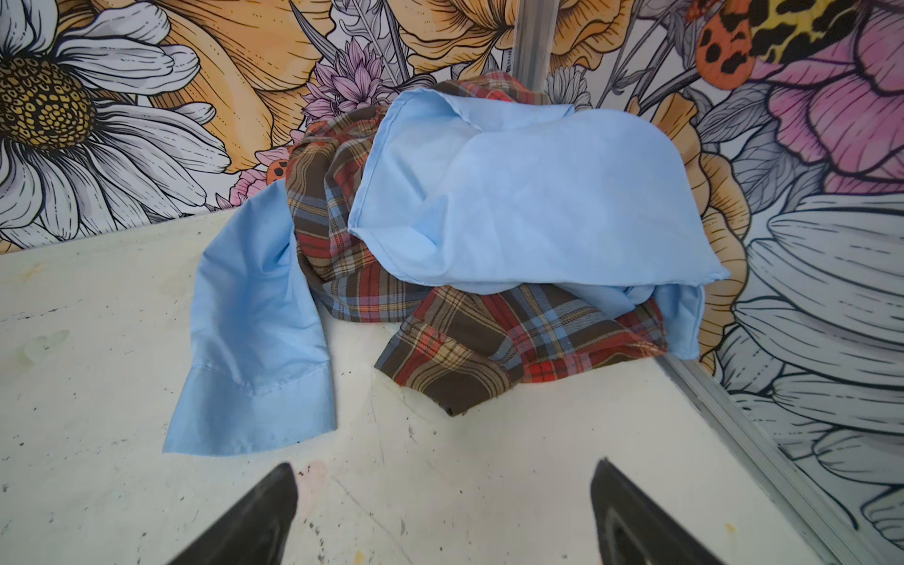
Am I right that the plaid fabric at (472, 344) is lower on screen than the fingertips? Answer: No
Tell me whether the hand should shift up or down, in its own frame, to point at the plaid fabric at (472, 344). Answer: Down
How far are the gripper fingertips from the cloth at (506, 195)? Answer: About 6.1 inches
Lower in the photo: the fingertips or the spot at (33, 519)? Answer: The spot at (33, 519)
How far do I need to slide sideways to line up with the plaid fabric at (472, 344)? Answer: 1.0 inches to the right
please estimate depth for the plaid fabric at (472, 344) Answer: About 9.8 inches
